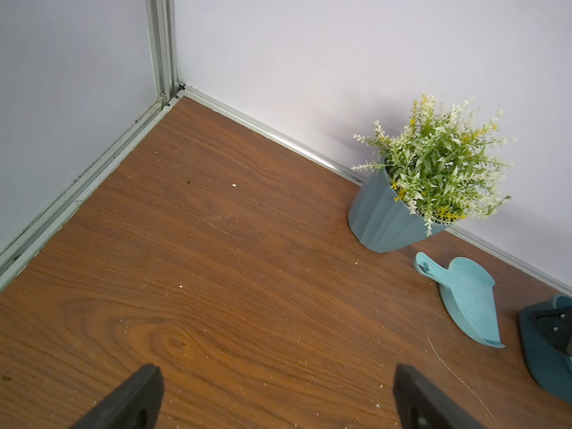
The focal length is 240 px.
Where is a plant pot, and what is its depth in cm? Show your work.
Location: (386, 228)
Opposite edges: (360, 190), (404, 246)
Size in pixels = √((404 - 360)² + (246 - 190)²) = 71 px
Physical size ≈ 11.2 cm
Depth = focal length · physical size / size in pixels = 240 · 11.2 / 71 = 37.9 cm
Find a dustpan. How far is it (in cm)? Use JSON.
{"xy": [465, 282], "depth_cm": 45.0}
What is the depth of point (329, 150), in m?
0.502
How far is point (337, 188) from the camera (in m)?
0.473
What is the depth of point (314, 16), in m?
0.353
